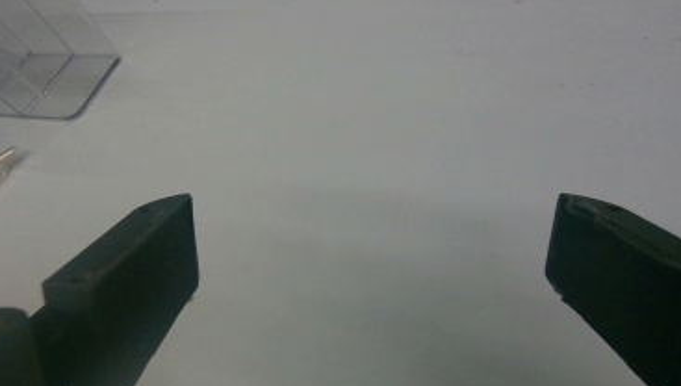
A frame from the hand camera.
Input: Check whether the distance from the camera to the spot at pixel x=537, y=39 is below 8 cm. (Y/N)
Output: N
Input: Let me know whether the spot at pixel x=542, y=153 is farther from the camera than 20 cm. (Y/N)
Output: N
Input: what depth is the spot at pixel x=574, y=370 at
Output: 12.7 cm
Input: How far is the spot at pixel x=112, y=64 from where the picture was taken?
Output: 25.9 cm
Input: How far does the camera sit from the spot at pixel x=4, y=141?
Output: 24.2 cm
